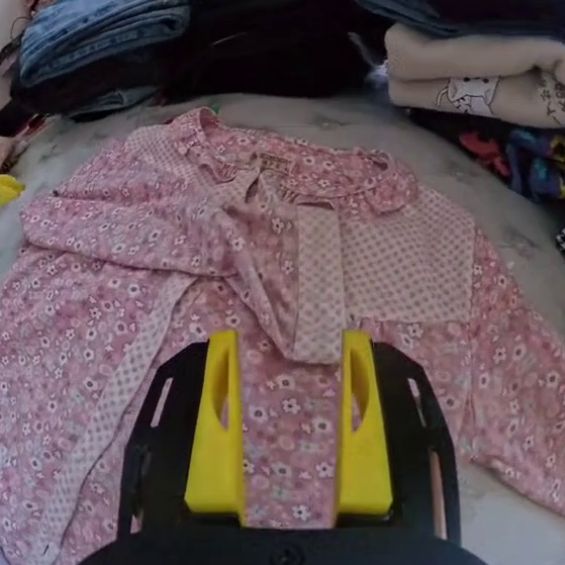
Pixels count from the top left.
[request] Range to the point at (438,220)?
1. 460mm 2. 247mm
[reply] 2. 247mm
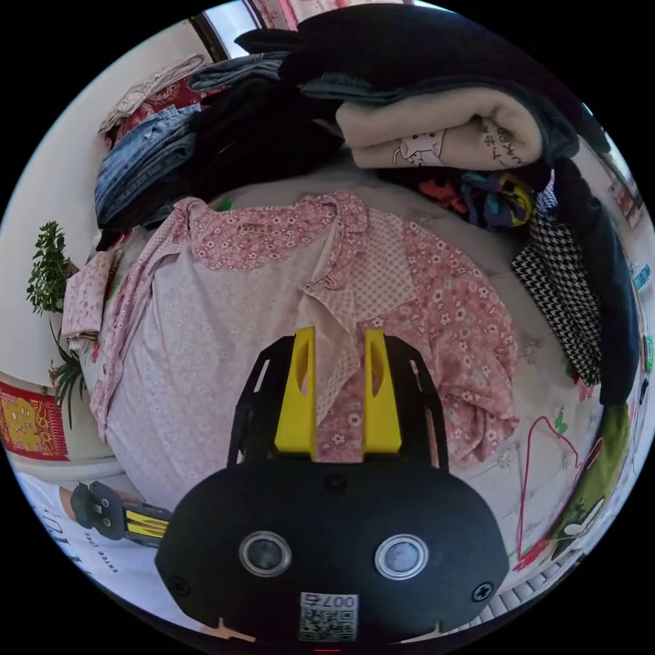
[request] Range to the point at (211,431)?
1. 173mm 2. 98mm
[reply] 1. 173mm
